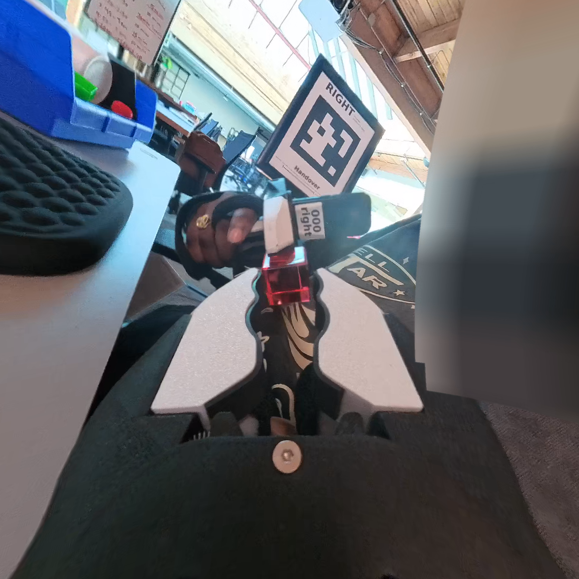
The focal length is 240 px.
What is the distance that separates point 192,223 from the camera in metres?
0.235

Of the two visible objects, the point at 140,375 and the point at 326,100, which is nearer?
the point at 140,375

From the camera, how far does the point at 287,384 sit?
0.486 feet

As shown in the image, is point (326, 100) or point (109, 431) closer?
point (109, 431)

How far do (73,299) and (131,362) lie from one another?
0.045m

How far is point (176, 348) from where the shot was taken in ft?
0.259

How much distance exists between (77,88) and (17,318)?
1.047 ft

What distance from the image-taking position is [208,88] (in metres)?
4.823

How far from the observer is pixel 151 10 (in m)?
1.000

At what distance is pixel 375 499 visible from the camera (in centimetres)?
4.4

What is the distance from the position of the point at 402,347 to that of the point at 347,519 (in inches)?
2.00

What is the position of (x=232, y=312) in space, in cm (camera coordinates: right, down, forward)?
(-2.2, 0.9, 9.4)

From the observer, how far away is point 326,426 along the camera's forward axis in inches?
5.00

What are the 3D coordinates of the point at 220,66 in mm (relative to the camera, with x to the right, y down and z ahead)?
(-1339, -4338, 4719)

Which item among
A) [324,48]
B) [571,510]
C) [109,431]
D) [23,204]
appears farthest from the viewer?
[324,48]

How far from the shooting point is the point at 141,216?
250 mm

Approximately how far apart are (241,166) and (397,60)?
2.992 m

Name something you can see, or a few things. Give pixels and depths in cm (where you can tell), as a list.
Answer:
- clear red cube [286, 283]
- grey table [94, 313]: 12.6 cm
- blue bin [62, 94]: 24.7 cm
- framed marker sign [326, 144]: 60.8 cm
